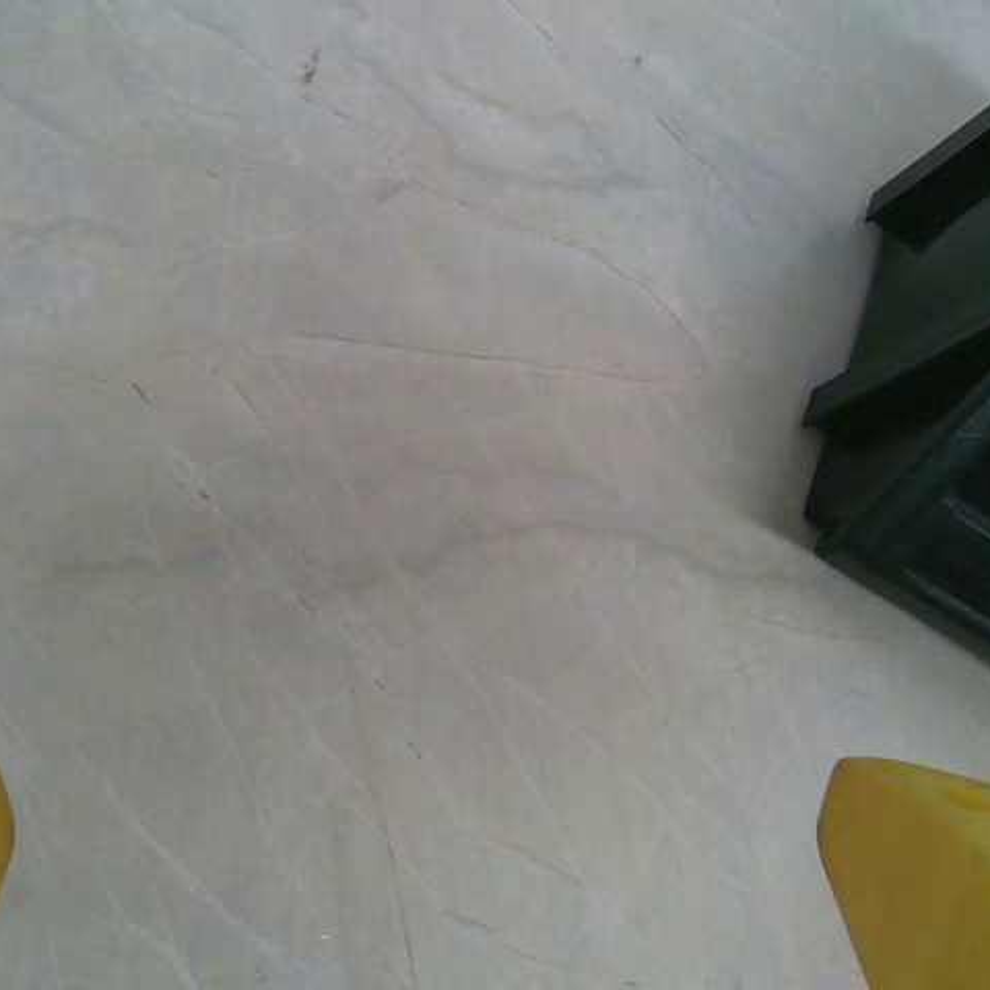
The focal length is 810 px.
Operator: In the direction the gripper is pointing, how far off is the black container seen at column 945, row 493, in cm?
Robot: 9.1 cm.
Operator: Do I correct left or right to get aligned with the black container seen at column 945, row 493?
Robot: Right.
